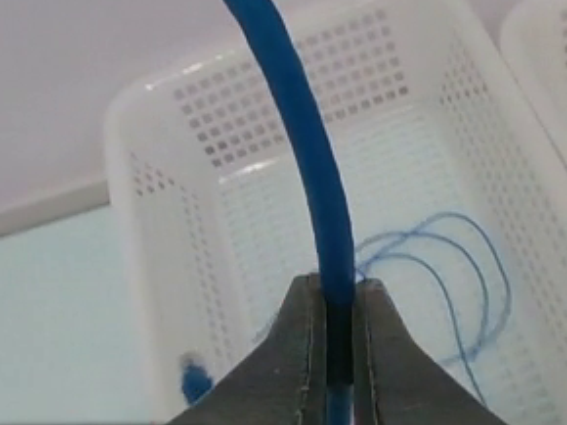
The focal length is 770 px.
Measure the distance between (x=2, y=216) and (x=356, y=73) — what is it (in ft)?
1.079

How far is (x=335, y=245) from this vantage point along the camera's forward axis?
126 millimetres

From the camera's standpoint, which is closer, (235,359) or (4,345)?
(235,359)

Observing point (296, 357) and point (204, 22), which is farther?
point (204, 22)

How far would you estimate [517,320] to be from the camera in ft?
1.606

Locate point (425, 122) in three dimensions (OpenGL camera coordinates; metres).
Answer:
(0.110, 0.069, -0.585)

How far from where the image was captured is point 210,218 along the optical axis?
0.589m

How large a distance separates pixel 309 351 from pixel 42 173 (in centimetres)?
58.1

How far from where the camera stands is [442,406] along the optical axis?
0.274 ft

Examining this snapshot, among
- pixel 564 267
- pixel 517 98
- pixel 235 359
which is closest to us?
pixel 564 267

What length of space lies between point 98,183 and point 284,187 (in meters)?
0.169

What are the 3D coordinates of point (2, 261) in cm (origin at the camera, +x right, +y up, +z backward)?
(-22.9, -4.0, -64.7)

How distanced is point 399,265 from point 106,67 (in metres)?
0.251

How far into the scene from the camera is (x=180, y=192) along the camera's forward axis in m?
0.568

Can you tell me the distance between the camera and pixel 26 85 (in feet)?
1.839

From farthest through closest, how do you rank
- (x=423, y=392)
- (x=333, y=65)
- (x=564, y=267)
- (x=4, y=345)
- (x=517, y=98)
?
(x=4, y=345) > (x=333, y=65) > (x=517, y=98) > (x=564, y=267) > (x=423, y=392)

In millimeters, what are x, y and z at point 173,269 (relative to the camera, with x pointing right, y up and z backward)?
(-72, -37, -511)

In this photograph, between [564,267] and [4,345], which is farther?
[4,345]

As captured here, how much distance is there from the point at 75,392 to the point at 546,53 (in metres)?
0.412

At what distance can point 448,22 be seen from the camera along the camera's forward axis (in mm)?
514

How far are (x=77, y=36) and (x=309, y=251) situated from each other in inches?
8.60

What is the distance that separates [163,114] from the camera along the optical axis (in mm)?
559

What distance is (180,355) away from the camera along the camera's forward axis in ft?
1.530
